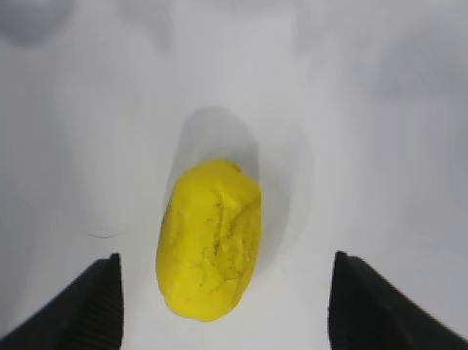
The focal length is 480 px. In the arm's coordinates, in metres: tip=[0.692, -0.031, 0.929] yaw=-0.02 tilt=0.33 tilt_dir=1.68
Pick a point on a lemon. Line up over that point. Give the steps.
Lemon: at (210, 238)
Spot straight below the gripper: (229, 236)
Offset right in the picture ≈ -0.008 m
Offset up in the picture ≈ 0.000 m
Picture right, in the arm's axes = (cos(yaw), sin(yaw)) = (cos(-0.02), sin(-0.02)) = (1.000, -0.020)
Picture up, in the arm's axes = (-sin(yaw), cos(yaw)) = (0.020, 1.000)
Move = offset right × picture right + offset up × picture up = -0.008 × (1.000, -0.020) + 0.000 × (0.020, 1.000) = (-0.008, 0.000) m
Goal = tip + move = (0.692, -0.031) + (-0.008, 0.000) = (0.684, -0.031) m
Distance to move = √((-0.008)² + 0.000²) = 0.008 m
Already lined up (within 0.02 m)? 0.008 < 0.02, so yes
